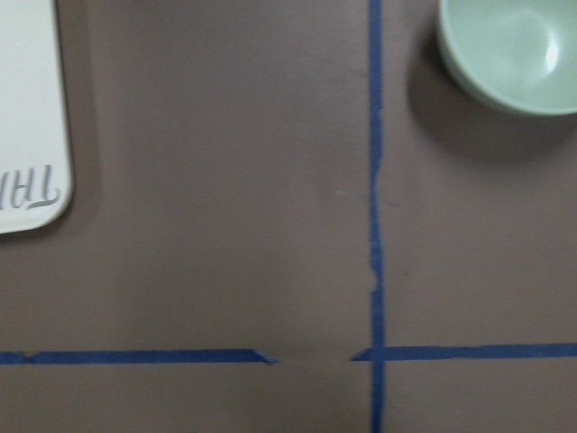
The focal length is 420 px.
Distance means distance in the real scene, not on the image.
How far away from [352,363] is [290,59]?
22.7cm

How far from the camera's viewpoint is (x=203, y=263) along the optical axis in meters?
0.309

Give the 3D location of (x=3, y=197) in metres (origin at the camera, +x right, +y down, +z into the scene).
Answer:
(-0.218, -0.014, 0.316)

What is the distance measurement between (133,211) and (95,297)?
7.0cm

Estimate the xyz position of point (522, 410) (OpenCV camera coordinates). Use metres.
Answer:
(0.165, 0.139, 0.295)

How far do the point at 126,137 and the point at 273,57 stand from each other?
12.6 cm

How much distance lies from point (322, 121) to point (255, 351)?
176mm

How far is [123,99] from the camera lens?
315mm

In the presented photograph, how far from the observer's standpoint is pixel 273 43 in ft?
1.016

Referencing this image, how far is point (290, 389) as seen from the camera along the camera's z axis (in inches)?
11.93

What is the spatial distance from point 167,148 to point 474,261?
239mm

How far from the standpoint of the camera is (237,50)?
1.021 ft

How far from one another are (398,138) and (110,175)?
0.707 ft

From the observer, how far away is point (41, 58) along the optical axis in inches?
12.50

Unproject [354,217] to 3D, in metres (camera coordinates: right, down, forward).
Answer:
(0.047, 0.002, 0.303)

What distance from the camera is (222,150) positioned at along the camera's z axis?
12.21 inches

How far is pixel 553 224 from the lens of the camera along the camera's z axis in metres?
0.297

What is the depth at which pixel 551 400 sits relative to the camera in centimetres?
29.4
